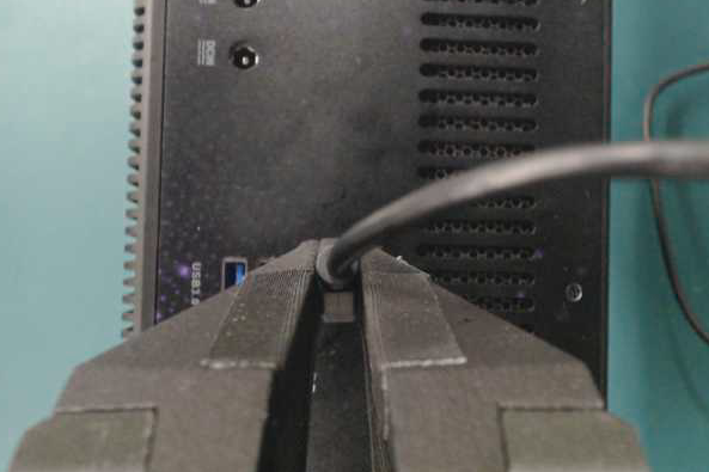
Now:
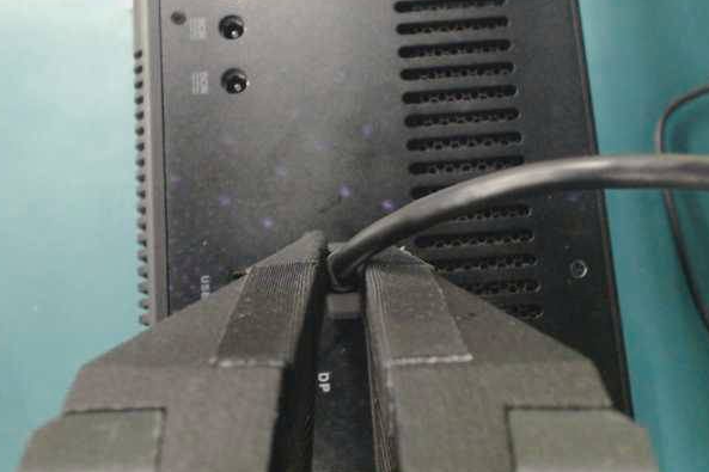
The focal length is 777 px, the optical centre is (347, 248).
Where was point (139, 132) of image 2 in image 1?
[136, 98]
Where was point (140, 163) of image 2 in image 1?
[135, 132]
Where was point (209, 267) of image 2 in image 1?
[202, 253]
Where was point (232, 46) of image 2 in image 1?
[244, 14]
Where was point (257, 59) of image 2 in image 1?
[270, 33]
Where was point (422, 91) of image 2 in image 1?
[440, 89]
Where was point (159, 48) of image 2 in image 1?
[164, 8]
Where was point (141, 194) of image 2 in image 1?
[135, 166]
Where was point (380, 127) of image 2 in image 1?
[393, 123]
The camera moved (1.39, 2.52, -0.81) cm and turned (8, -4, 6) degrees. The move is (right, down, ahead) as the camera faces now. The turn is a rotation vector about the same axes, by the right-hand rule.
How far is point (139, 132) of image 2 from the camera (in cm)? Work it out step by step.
Same point in image 1: (136, 98)
Lens distortion: small
With the camera's turn undone = (136, 98) rotated by (-8, 4, -6) degrees = (188, 229)
Disparity in y = 229 - 132 = 97 px
Pixels from centre = 229 - 248 = -19 px
Depth = (focal length × move down - pixels from centre × move ahead) / disparity = (777 × 2.52 - (-19) × (-0.81)) / 97 = (1958.04 - 15.39) / 97 = 1942.65 / 97 = 20.0 cm
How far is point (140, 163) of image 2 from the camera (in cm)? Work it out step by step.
Same point in image 1: (135, 132)
Lens distortion: small
With the camera's turn undone = (135, 132) rotated by (-8, 4, -6) degrees = (189, 262)
Disparity in y = 262 - 163 = 99 px
Pixels from centre = 262 - 248 = 14 px
Depth = (focal length × move down - pixels from centre × move ahead) / disparity = (777 × 2.52 - 14 × (-0.81)) / 99 = (1958.04 - (-11.34)) / 99 = 1969.38 / 99 = 19.9 cm
